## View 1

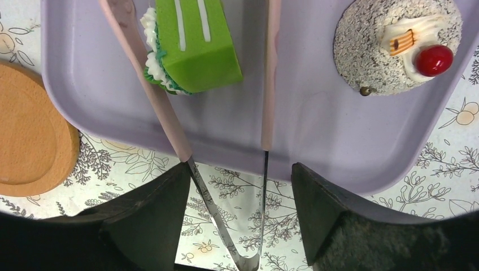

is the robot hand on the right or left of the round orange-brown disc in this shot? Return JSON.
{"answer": "right"}
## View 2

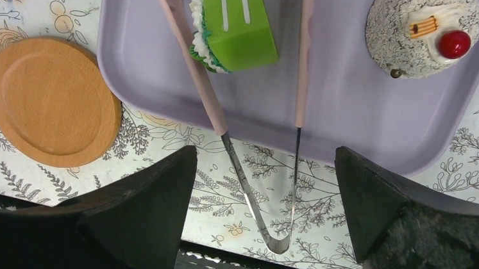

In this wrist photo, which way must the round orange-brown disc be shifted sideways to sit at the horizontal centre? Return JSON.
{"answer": "right"}
